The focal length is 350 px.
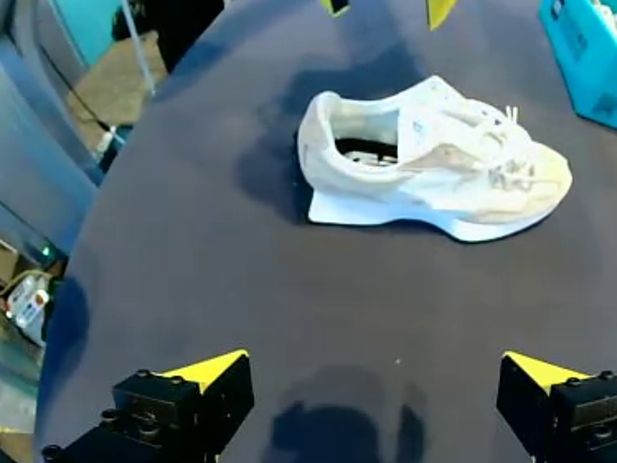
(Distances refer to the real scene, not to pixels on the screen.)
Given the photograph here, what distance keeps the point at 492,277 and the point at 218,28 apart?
0.598m

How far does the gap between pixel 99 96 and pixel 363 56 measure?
1.991m

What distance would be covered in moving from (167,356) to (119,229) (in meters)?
0.166

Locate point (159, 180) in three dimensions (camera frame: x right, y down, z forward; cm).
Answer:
(-18.7, -6.2, 40.0)

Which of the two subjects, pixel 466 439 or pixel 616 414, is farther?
pixel 466 439

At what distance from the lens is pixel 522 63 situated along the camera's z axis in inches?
17.54

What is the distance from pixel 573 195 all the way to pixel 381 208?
9.92 inches

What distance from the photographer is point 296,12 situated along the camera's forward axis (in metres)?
0.546

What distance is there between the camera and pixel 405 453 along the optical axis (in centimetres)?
24.6

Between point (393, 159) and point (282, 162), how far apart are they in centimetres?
12.8

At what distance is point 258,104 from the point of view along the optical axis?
43.7 cm

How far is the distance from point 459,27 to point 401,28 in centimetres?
11.1

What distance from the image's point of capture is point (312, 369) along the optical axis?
289 mm

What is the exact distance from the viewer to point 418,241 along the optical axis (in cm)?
33.0

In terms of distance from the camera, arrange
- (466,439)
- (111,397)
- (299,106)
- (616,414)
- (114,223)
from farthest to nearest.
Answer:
(299,106), (114,223), (111,397), (466,439), (616,414)

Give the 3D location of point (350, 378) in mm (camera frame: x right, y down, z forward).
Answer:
(33, 128, 282)

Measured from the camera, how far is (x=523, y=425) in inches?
3.14

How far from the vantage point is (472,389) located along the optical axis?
0.857 ft

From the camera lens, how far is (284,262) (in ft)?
1.103

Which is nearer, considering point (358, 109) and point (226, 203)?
point (358, 109)

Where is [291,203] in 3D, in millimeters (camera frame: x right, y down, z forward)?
(-18, -29, 365)

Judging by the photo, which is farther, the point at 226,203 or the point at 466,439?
the point at 226,203

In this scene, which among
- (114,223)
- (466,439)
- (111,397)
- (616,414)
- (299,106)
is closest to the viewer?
(616,414)
